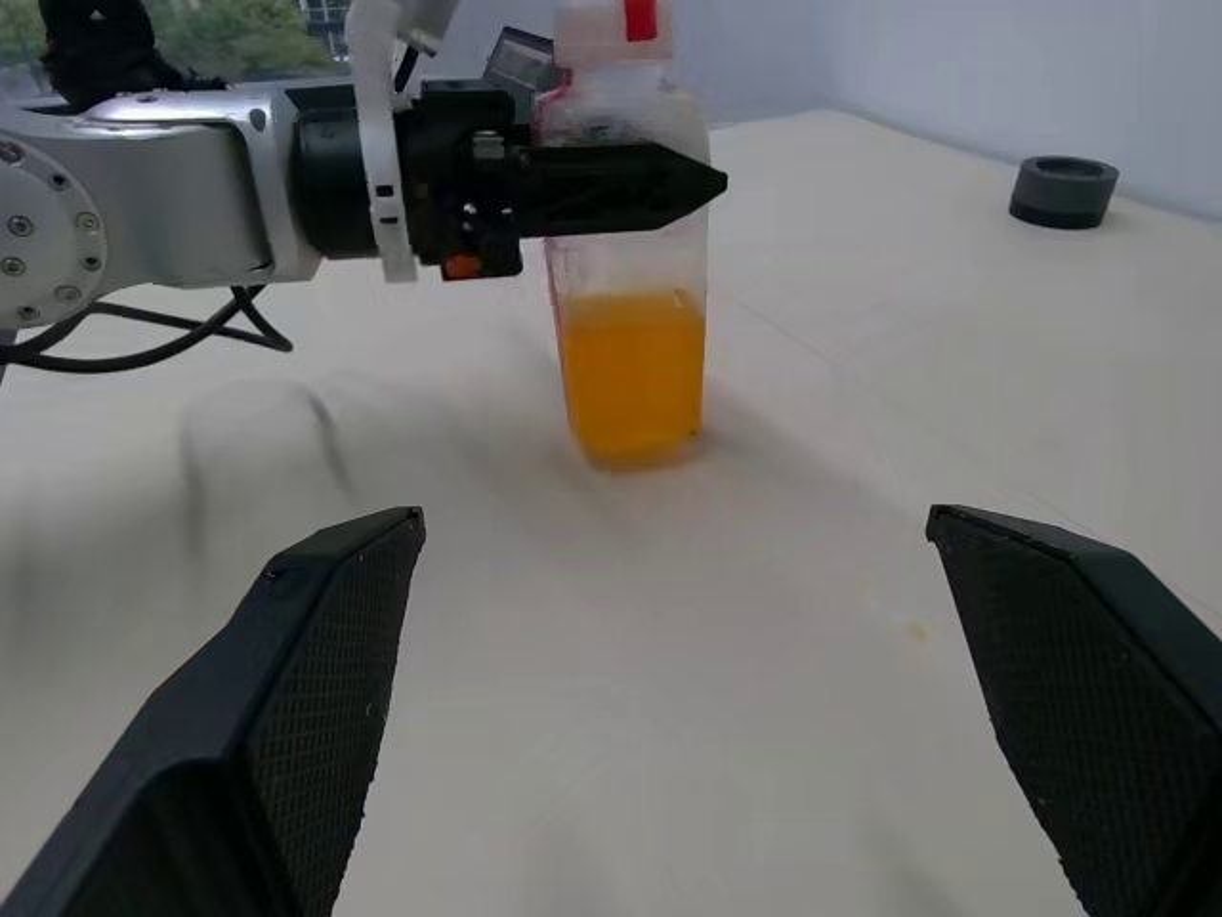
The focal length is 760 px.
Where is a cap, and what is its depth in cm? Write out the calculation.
Pixel: (596, 29)
Edge pixels: (556, 34), (671, 34)
Apparent span = 671 − 556 = 115 px
True span ≈ 3.9 cm
Depth = focal length × true span / apparent span = 760 × 3.9 / 115 = 25.8 cm
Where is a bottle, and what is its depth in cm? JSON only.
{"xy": [625, 291], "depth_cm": 28.6}
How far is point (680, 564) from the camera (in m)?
0.273
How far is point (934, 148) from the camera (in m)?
0.726
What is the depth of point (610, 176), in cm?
25.8
